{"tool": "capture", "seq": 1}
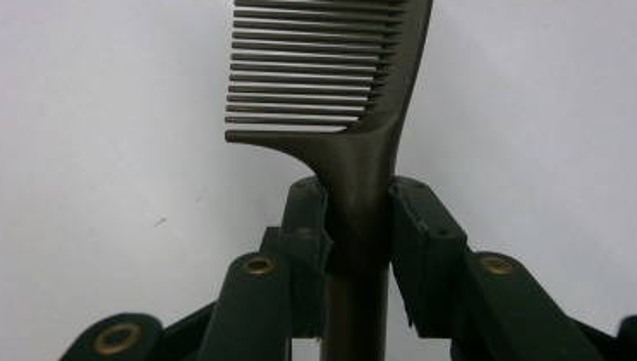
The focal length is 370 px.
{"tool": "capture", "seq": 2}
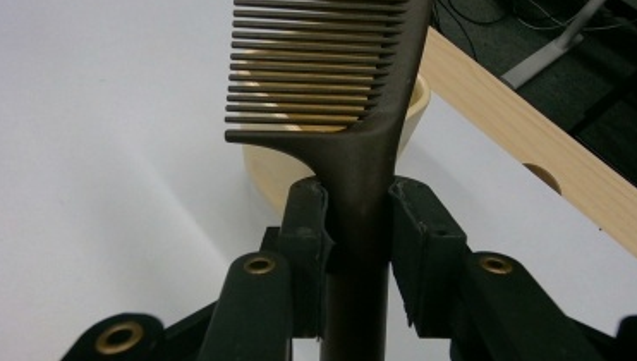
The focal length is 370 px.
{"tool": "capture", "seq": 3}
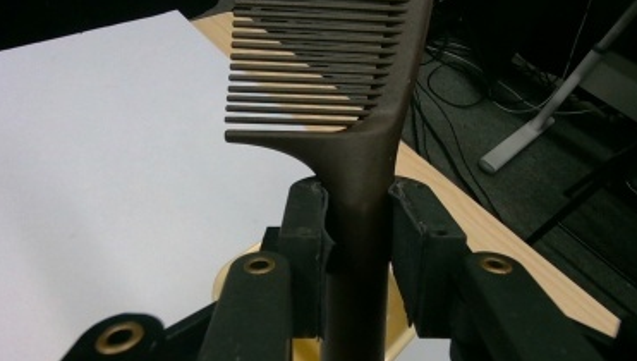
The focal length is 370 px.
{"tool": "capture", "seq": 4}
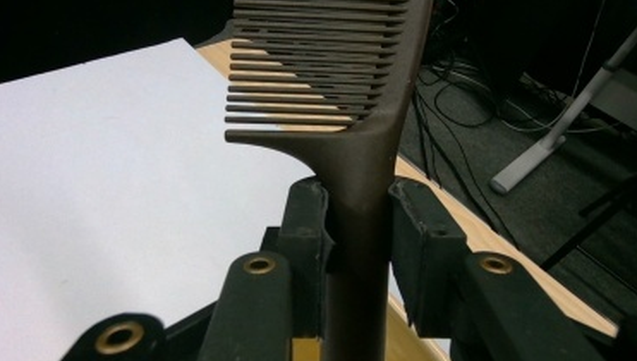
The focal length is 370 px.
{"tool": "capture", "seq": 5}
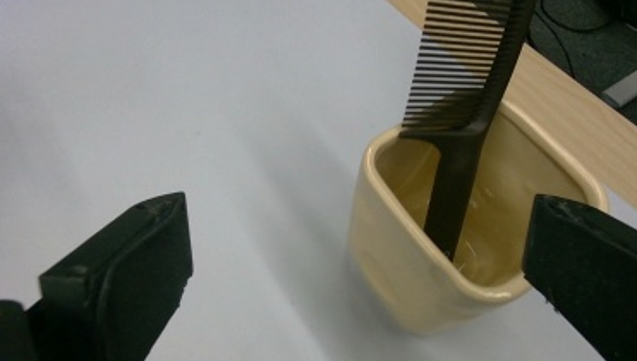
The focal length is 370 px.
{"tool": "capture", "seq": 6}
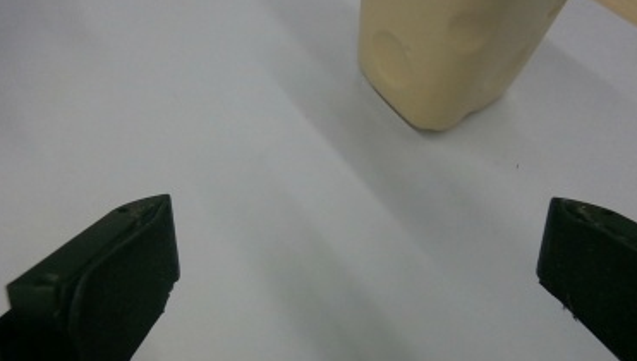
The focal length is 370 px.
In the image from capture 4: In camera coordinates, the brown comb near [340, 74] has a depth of 0.098 m.
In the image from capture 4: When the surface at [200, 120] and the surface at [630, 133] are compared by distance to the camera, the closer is the surface at [200, 120].
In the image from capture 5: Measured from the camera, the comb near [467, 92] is 0.157 m away.
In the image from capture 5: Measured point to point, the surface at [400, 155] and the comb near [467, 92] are 0.044 m apart.
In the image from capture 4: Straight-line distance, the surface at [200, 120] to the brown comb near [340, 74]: 0.320 m.
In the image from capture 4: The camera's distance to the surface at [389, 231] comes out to 0.099 m.
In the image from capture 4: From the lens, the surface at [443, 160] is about 1.383 m away.
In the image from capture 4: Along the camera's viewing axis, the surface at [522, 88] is 1.685 m out.
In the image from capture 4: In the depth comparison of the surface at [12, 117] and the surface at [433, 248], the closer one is the surface at [433, 248].
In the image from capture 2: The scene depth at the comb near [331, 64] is 0.099 m.
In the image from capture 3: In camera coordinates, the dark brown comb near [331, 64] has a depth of 0.097 m.
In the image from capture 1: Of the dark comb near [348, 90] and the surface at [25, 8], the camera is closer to the dark comb near [348, 90].
